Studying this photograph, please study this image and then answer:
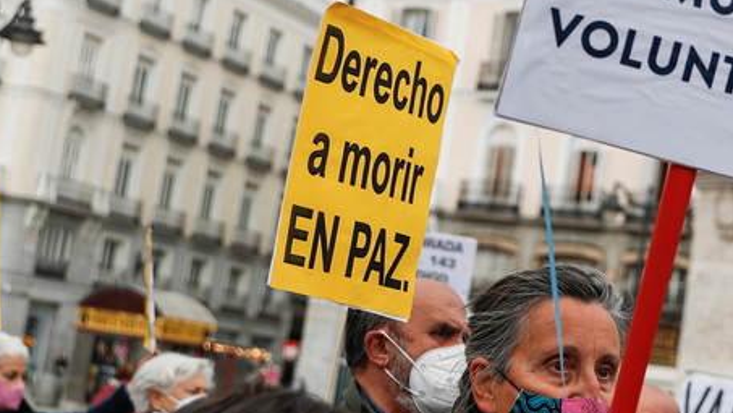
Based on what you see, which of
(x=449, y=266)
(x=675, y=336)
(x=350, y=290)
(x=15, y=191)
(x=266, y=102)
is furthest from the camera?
(x=266, y=102)

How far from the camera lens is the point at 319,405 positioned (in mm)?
2354

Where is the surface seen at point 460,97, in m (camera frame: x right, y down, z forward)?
(2.48, -2.87, 41.56)

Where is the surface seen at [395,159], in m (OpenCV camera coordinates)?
(0.10, -0.17, 5.61)

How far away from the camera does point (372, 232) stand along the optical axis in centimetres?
544

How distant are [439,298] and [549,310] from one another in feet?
5.81

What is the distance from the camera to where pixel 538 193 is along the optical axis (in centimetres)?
3841

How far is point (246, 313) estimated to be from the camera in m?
52.3

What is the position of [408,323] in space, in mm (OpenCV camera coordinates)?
(130, 354, 4816)

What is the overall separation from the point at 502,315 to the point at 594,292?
0.72 feet

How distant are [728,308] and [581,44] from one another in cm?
908

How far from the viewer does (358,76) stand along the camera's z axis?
552cm

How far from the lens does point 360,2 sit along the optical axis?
44.6 m

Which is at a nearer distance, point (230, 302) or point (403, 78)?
point (403, 78)

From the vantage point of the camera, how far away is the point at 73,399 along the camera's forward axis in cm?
4540

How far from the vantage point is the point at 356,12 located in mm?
5302

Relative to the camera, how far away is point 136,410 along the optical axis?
623 cm

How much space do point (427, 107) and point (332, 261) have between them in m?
0.79

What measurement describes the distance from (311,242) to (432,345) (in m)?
0.76

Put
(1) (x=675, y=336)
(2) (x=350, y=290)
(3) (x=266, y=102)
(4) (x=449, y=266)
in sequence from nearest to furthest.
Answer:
(2) (x=350, y=290) → (4) (x=449, y=266) → (1) (x=675, y=336) → (3) (x=266, y=102)

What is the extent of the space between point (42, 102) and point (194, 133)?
6.62 metres

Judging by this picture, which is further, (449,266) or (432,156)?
(449,266)

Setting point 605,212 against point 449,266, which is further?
point 605,212
